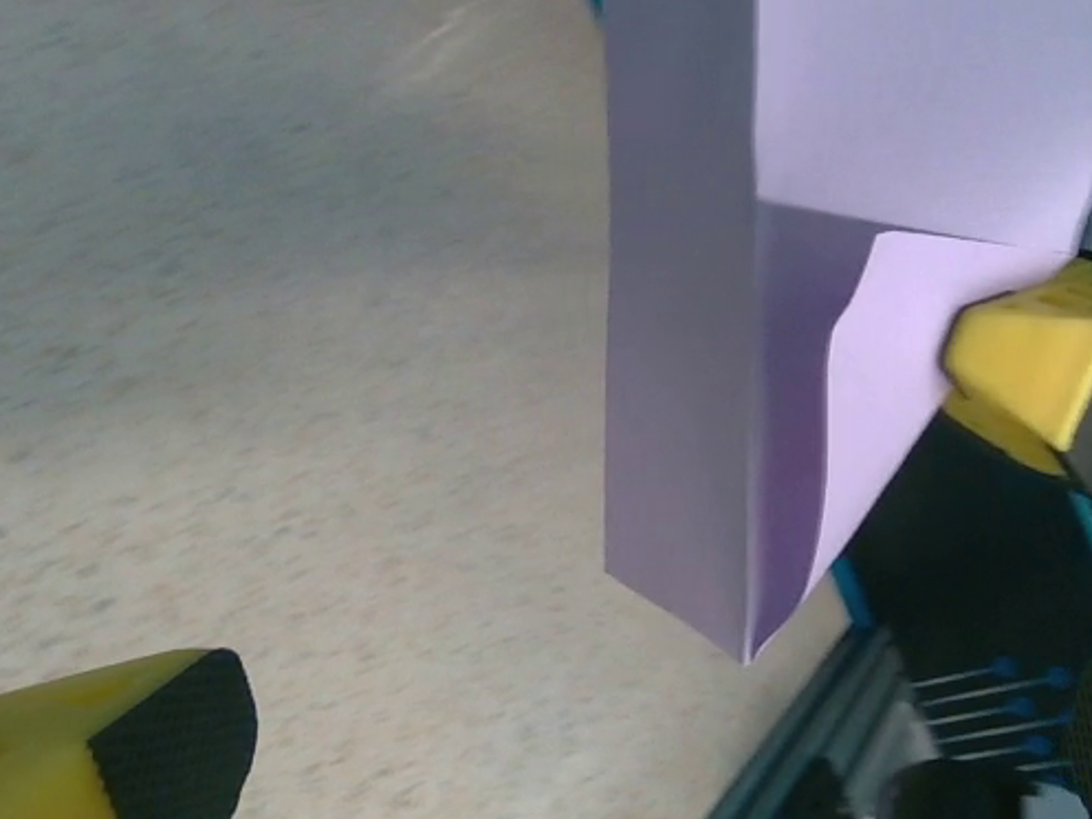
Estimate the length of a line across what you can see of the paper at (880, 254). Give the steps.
Physical span ≈ 11.5 cm
Edge pixels: (613, 257), (1064, 253)
Apparent span = √((1064 − 613)² + (257 − 253)²) = 451 px
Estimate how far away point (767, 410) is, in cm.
18.1
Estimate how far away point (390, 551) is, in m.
0.38
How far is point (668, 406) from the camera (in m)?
0.20
